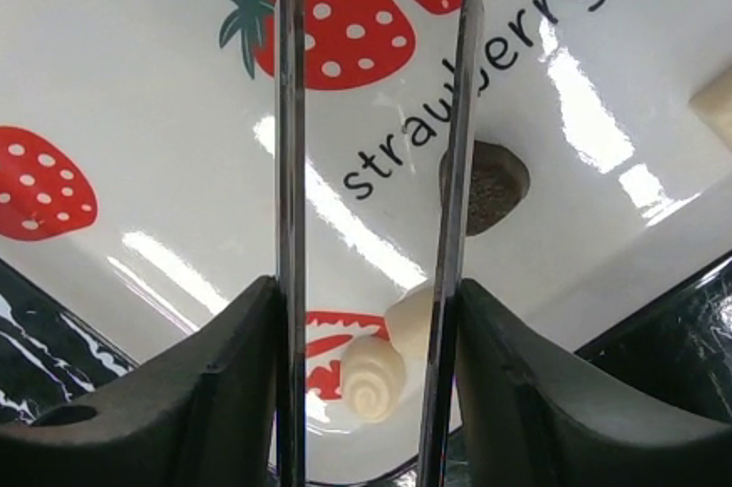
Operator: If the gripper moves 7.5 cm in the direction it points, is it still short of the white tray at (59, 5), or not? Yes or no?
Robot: yes
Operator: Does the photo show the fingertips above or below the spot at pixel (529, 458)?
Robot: above
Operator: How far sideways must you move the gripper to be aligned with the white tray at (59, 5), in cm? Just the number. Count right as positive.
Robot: -10.4
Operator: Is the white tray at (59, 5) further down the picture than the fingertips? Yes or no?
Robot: no
